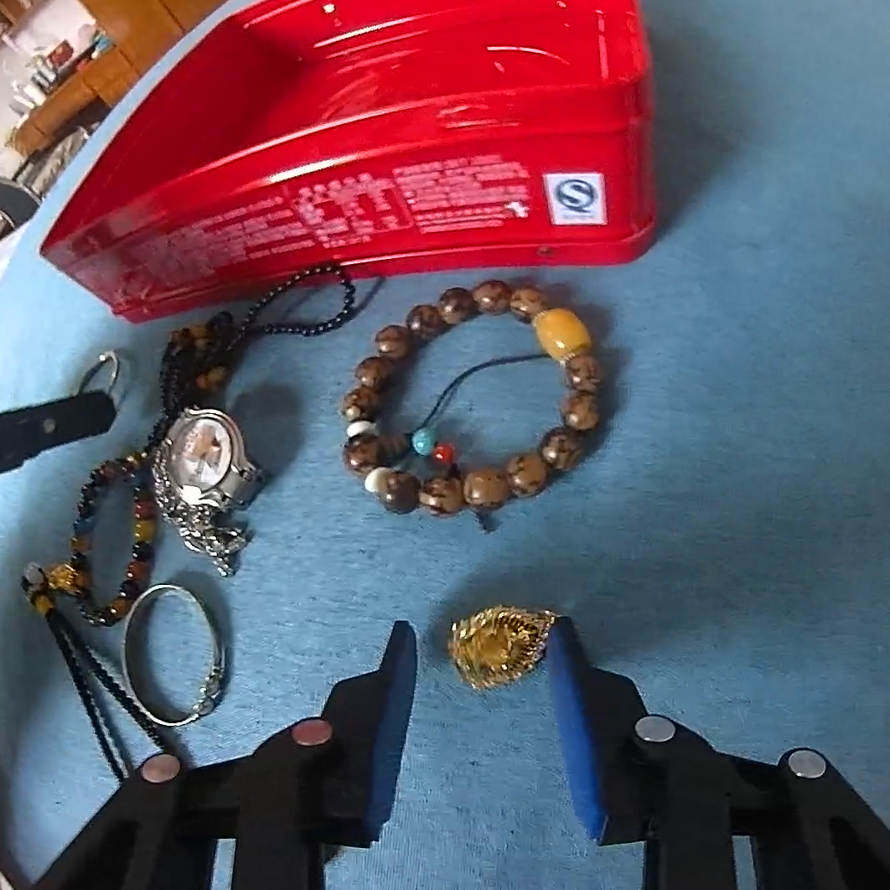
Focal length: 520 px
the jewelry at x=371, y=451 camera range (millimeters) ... 139
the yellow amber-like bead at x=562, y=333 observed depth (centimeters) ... 14
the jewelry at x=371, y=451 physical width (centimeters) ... 8
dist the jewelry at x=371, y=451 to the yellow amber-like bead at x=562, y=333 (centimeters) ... 6
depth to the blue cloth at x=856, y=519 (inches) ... 4
